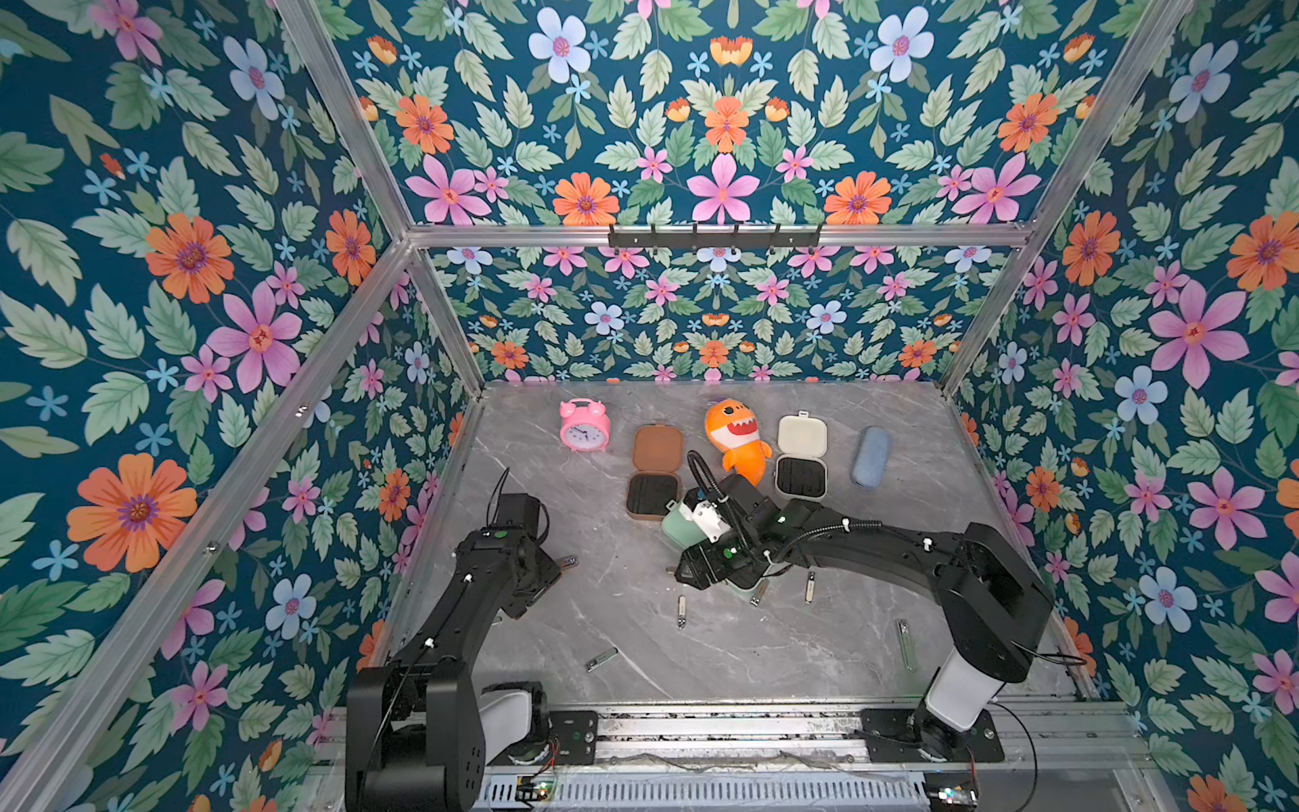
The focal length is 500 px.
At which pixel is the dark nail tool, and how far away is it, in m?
(605, 655), 0.833 m
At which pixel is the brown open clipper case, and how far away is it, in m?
(653, 484), 1.034 m
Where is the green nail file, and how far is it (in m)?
(907, 651), 0.829 m
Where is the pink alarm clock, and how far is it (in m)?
(585, 424), 1.044 m
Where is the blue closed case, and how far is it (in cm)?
(875, 444), 109.2 cm
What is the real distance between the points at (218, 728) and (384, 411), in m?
0.51
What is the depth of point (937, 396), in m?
1.23
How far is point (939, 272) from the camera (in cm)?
103.1
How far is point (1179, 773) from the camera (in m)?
0.70
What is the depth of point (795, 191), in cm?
90.1
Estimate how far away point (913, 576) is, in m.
0.50
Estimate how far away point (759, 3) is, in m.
0.69
